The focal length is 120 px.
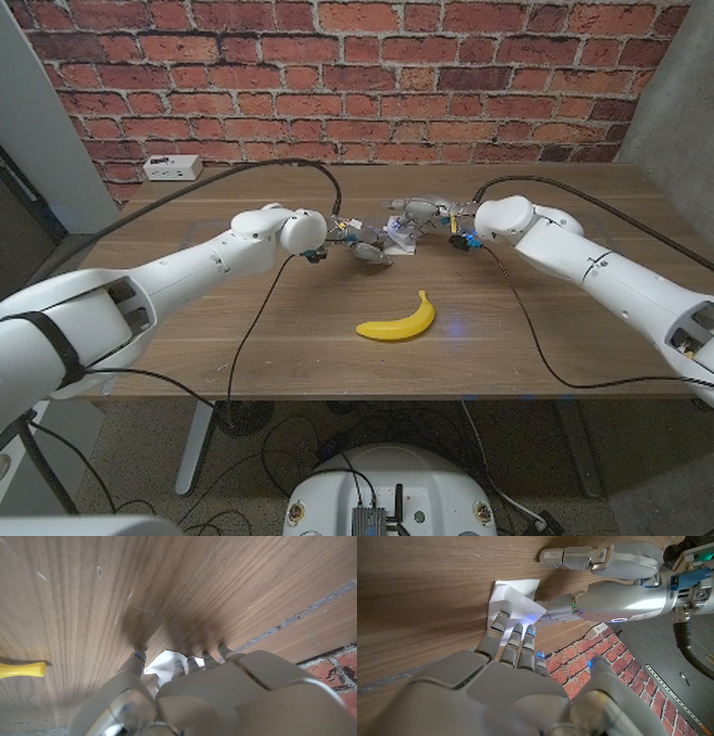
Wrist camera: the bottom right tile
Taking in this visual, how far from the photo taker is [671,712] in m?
0.70

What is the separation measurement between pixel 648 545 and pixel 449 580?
19.4 cm

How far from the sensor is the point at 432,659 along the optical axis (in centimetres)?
18.0

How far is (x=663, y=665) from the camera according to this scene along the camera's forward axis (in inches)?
56.73

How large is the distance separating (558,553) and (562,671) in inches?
19.66

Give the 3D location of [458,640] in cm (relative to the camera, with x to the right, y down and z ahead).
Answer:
(-11.6, 0.0, 18.2)

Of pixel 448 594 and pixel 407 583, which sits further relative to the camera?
pixel 448 594

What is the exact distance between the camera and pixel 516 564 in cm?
14.4

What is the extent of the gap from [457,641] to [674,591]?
28.3cm

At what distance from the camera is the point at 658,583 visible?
140 mm

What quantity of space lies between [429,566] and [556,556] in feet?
0.40

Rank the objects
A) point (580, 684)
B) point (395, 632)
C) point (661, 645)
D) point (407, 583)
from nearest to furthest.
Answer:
point (407, 583) → point (395, 632) → point (580, 684) → point (661, 645)

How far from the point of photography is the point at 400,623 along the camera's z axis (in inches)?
4.74

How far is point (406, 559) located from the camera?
3.57 inches

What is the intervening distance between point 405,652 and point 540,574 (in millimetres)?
193

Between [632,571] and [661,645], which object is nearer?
[632,571]

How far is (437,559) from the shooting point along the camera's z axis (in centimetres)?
10.1

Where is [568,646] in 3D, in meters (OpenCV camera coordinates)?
(0.170, 0.030, 0.679)

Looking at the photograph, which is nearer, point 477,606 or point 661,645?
point 477,606

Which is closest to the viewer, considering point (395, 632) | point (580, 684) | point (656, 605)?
point (395, 632)

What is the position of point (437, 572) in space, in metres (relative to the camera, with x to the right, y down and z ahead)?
(-0.086, -0.054, 0.107)

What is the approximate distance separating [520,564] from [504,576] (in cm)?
2.4

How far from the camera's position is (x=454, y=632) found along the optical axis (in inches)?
6.63
